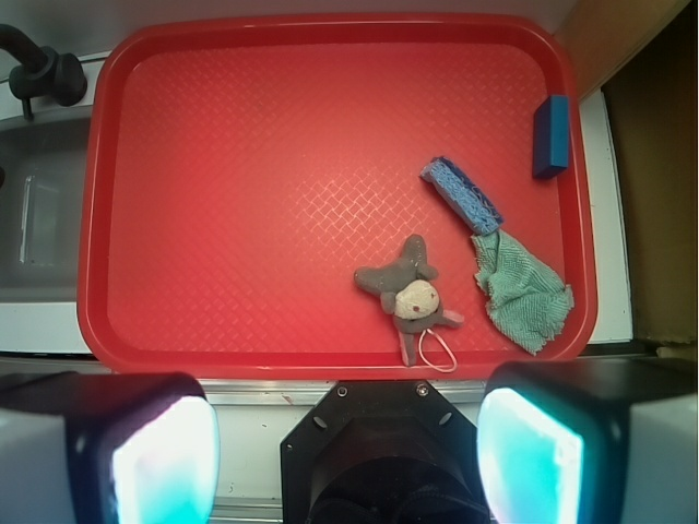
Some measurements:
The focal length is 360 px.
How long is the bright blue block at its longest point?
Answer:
68mm
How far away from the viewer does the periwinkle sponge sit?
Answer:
281mm
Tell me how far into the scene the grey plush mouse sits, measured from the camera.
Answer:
271mm
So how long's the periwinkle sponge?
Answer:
75mm
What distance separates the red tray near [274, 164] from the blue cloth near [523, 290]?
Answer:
230mm
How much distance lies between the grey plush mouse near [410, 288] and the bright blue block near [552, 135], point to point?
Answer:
173mm
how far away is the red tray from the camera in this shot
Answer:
314mm
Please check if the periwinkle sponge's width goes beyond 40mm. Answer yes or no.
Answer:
no
